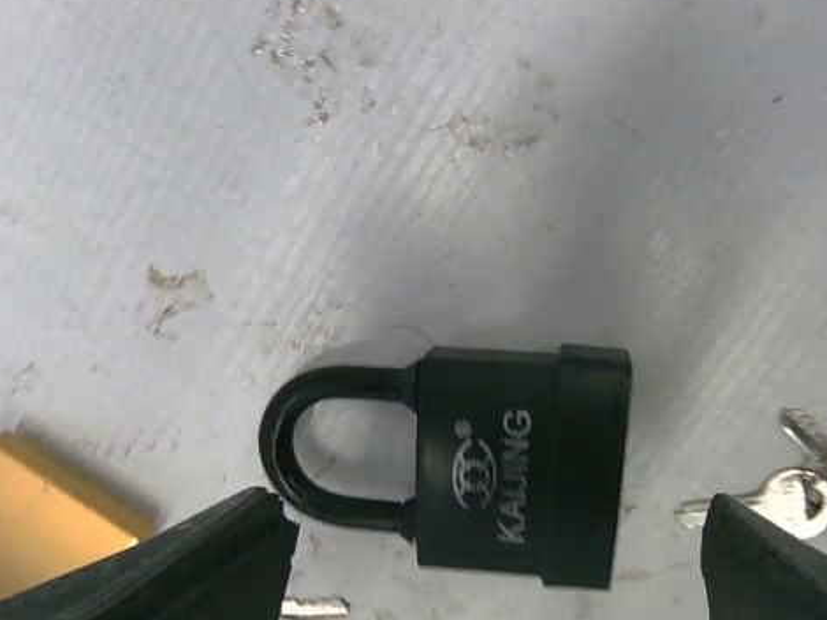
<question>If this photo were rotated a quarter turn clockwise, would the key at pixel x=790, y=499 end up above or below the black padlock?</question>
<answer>Below</answer>
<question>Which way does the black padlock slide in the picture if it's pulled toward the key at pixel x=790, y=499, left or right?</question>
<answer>Right</answer>
